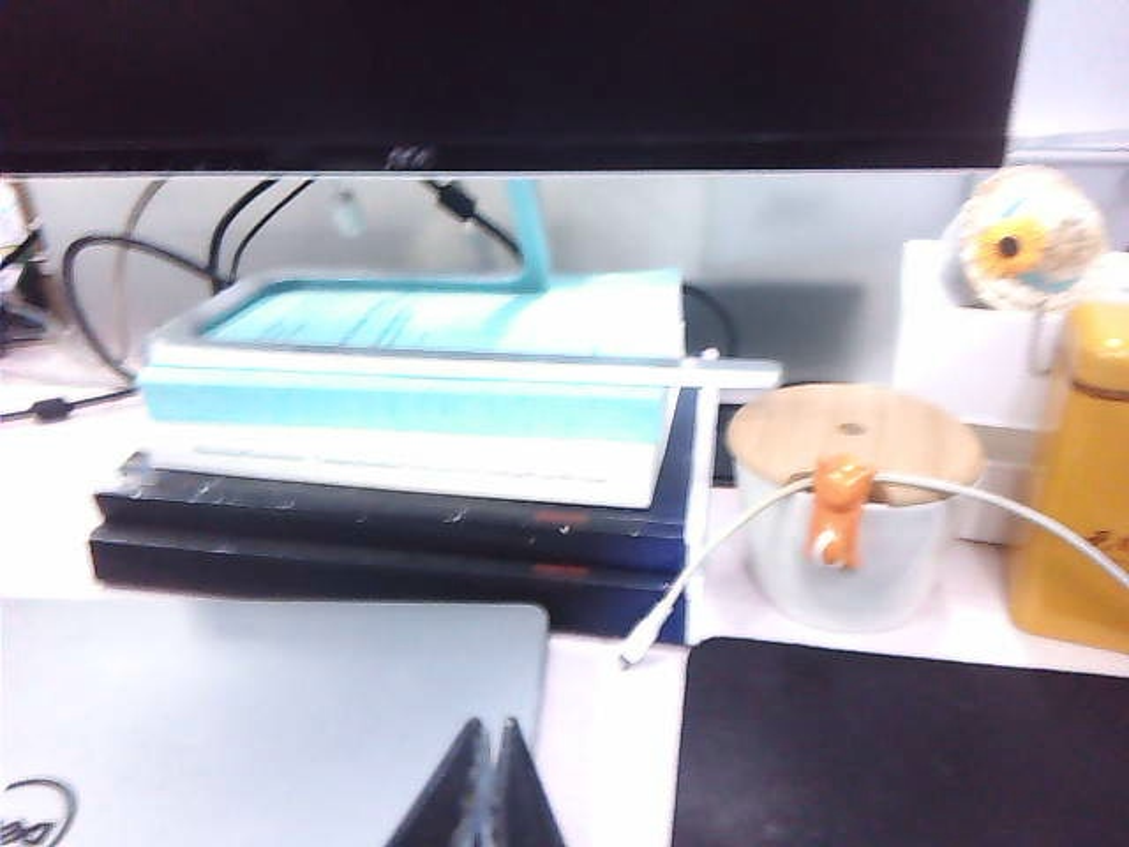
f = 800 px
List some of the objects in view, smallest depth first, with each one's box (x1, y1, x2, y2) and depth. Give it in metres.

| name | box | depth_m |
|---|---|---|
| black mouse pad | [674, 639, 1129, 847] | 0.296 |
| silver laptop | [0, 596, 547, 847] | 0.296 |
| yellow container | [1009, 302, 1129, 653] | 0.311 |
| sunflower ball ornament | [953, 166, 1108, 311] | 0.346 |
| dark blue book | [90, 521, 674, 637] | 0.347 |
| white box | [893, 240, 1064, 431] | 0.366 |
| black monitor | [0, 0, 1028, 173] | 0.386 |
| black cable | [423, 180, 522, 261] | 0.478 |
| black cable | [683, 282, 739, 356] | 0.562 |
| black cable | [0, 386, 136, 424] | 0.562 |

